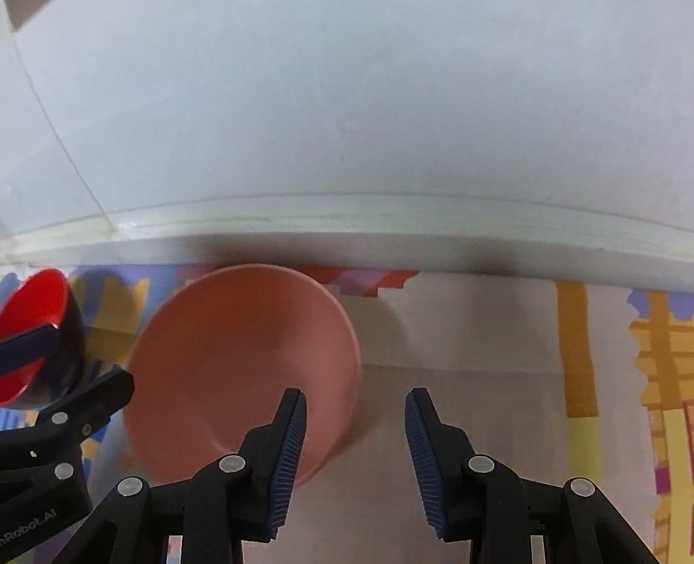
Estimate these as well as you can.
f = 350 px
i need the depth for the point at <131, 82>
Tell me briefly. -> The point at <131, 82> sits 0.154 metres from the camera.
Looking at this photo, what's the depth of the point at <538, 352>? Use a full sentence. -> The distance between the lens and the point at <538, 352> is 0.194 metres.
camera to the point at <527, 425> distance pls
Use a full sentence. -> Judging by eye, the point at <527, 425> is 0.171 metres from the camera.
What's the camera depth reading for the point at <463, 482>? Use a full sentence. -> The camera is separated from the point at <463, 482> by 0.070 metres.
Out of the point at <378, 98> and the point at <437, 257>, which one is the farther away? Use a full sentence. -> Of the pair the point at <378, 98> and the point at <437, 257>, the one farther out is the point at <437, 257>.
Estimate the camera's range to the point at <580, 369>. Use a full sentence. -> In camera coordinates, the point at <580, 369> has a depth of 0.184 metres.
